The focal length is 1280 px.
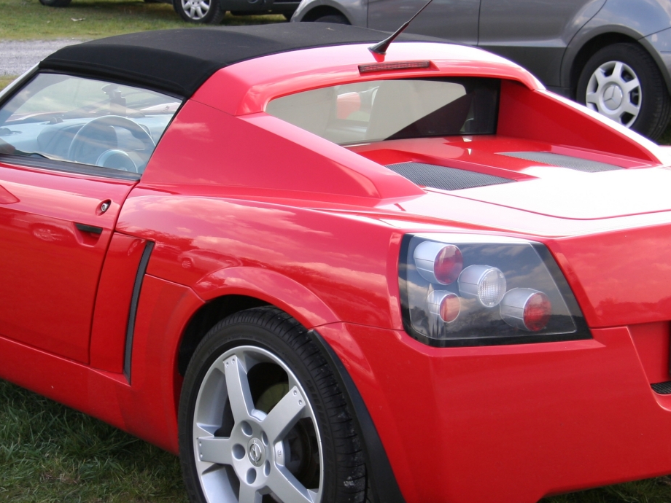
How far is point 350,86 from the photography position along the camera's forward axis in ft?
12.3

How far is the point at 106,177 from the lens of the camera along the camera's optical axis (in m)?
3.63

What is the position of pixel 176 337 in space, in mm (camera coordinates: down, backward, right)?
(218, -3253, -406)

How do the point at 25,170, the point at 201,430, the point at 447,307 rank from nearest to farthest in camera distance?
the point at 447,307 → the point at 201,430 → the point at 25,170

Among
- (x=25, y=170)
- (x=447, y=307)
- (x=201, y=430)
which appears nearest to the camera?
(x=447, y=307)

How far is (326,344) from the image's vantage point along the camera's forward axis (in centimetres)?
284

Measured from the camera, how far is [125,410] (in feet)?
11.5

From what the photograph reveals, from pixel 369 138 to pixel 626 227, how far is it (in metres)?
1.16

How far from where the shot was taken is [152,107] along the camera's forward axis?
3690 millimetres

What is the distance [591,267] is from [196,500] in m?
1.18

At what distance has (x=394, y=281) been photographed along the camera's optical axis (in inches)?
108

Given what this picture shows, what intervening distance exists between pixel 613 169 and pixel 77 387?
1652 mm

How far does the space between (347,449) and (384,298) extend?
363 mm

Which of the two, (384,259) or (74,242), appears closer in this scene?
(384,259)

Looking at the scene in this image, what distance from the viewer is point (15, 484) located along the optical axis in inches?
145

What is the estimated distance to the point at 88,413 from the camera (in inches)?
143

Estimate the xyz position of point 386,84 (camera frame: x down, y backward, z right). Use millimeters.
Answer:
(-508, -3897, 157)

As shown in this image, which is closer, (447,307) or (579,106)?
(447,307)

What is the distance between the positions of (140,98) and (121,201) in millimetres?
414

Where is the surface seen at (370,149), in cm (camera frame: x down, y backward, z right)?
(-30, -380, 10)

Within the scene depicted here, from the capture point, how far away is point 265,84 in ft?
11.4

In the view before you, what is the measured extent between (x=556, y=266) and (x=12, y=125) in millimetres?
2105

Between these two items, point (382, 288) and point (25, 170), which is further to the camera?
point (25, 170)
